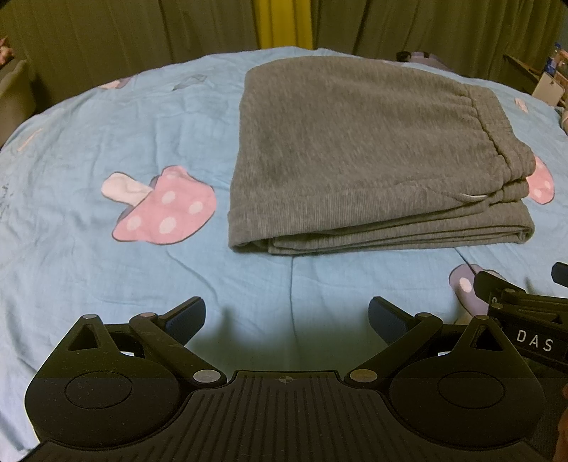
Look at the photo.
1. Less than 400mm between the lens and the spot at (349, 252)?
Yes
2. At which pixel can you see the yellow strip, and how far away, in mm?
(280, 25), 824mm
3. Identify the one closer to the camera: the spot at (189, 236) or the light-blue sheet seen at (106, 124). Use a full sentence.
In this photo, of the spot at (189, 236) and the light-blue sheet seen at (106, 124), the one closer to the camera is the spot at (189, 236).
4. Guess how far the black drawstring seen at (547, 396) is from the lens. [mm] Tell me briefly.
This photo doesn't show any black drawstring.
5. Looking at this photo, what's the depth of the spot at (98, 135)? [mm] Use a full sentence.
Judging by eye, the spot at (98, 135) is 320mm from the camera.
